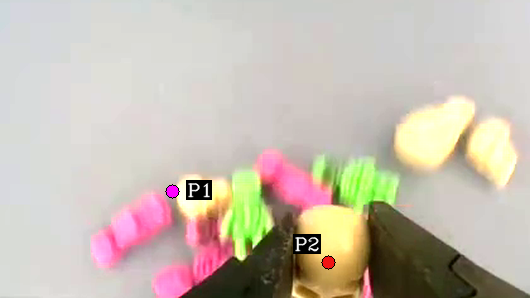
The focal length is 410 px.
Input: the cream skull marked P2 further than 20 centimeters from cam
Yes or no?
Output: No.
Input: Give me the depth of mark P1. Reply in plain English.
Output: I'd estimate 17.7 centimeters.
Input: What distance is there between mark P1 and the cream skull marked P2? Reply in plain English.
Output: My estimate is 10.2 centimeters.
